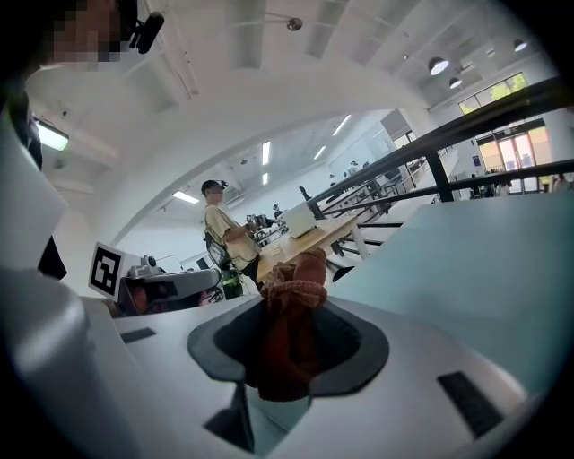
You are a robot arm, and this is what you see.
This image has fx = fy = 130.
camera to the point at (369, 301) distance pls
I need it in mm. 246 millimeters.
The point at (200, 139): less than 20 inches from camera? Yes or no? No.
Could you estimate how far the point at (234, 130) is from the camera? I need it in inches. 62.6 inches.
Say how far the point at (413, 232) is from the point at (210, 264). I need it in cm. 565.8 centimeters.
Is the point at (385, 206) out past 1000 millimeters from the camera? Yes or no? Yes.
